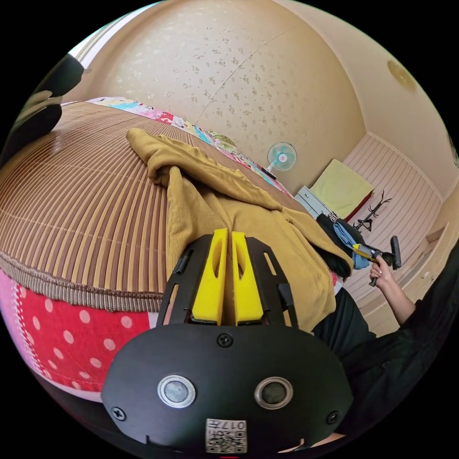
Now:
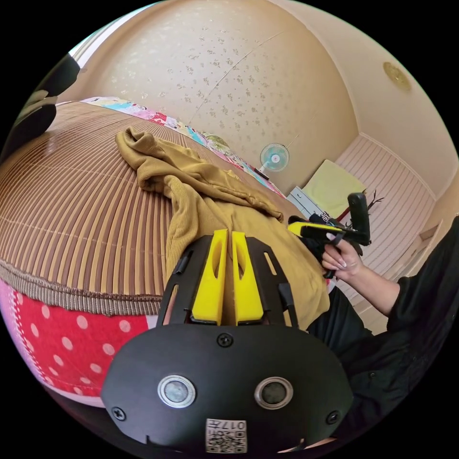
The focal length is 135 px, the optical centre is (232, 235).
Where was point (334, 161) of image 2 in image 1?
[342, 160]
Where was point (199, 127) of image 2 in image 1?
[205, 127]
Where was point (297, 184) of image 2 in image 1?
[305, 183]
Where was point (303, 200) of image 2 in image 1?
[311, 200]
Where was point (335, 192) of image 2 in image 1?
[343, 192]
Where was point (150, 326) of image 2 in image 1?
[151, 325]
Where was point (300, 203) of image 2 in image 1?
[308, 203]
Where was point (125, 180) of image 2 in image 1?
[131, 178]
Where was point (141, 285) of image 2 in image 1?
[145, 282]
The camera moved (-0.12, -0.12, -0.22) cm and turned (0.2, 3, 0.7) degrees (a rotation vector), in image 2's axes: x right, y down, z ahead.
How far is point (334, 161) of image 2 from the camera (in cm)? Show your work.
Same point in image 1: (342, 160)
Lens distortion: too large to triangulate
Estimated depth ≈ 245.1 cm
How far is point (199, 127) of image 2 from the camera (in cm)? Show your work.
Same point in image 1: (205, 127)
Lens distortion: too large to triangulate
Estimated depth ≈ 135.8 cm
